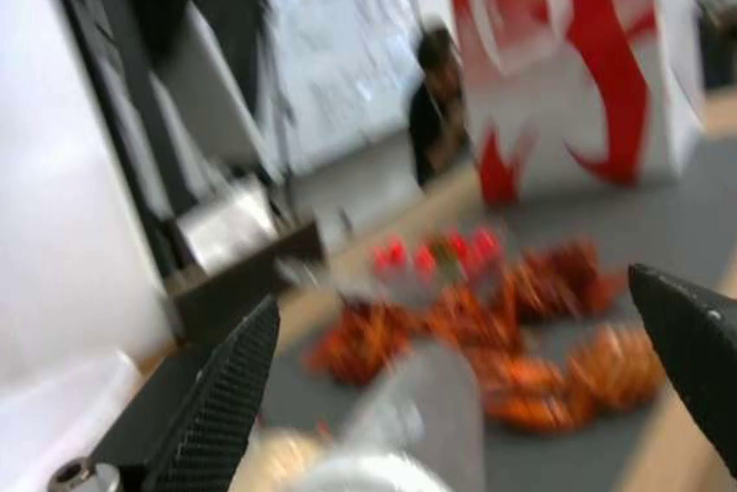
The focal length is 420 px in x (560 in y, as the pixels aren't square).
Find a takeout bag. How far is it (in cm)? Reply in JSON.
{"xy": [577, 30], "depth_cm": 52.7}
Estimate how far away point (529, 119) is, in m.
0.608
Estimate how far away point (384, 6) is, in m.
3.262
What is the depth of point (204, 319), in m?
0.578
